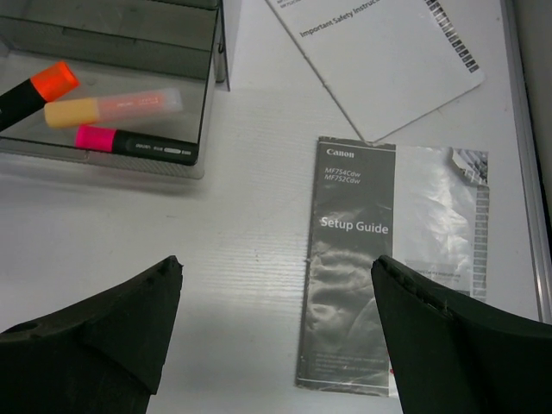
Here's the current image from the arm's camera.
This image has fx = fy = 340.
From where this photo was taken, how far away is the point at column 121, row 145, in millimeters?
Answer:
About 295 millimeters.
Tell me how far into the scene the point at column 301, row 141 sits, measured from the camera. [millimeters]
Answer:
Depth: 380 millimeters.
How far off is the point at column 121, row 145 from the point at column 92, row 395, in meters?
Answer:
Approximately 0.257 meters.
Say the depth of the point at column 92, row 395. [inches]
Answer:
It's about 3.0 inches away.
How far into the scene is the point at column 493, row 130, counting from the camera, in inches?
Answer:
Estimated at 16.1 inches.
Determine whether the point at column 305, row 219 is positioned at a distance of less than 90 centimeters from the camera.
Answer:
yes
